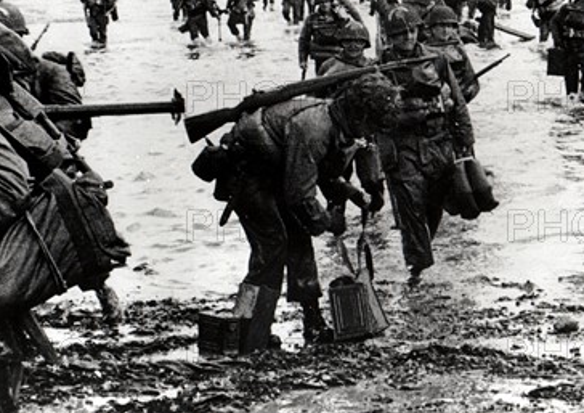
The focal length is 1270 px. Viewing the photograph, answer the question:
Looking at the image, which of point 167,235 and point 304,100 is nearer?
point 304,100

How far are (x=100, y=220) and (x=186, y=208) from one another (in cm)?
782

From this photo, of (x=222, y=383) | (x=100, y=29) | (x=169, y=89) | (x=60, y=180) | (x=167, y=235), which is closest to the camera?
(x=60, y=180)

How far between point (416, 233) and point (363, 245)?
1377 mm

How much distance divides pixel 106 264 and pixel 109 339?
3.70 m

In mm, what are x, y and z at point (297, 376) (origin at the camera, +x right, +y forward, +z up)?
(31, 6811, -904)

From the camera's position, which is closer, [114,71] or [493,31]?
[114,71]

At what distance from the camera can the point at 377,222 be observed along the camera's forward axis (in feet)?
37.4

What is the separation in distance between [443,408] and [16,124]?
2.44 m

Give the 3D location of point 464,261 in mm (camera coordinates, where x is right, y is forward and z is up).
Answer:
(1320, 9718, -418)

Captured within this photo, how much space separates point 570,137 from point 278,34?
17176 mm

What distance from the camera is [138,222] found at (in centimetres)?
1135

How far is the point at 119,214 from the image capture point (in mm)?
11685

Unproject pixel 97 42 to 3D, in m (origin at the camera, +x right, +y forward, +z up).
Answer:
(-4.35, 28.46, 3.65)

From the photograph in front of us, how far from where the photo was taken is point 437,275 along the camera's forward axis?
9.28m

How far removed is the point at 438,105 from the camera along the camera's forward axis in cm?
896

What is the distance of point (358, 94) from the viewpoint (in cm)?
708

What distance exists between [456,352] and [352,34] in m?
3.14

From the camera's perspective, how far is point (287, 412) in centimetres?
626

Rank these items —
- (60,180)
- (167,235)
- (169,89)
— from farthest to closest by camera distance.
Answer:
(169,89), (167,235), (60,180)

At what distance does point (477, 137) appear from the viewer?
15448 millimetres

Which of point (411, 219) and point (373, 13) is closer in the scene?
point (411, 219)

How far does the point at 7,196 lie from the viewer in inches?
157
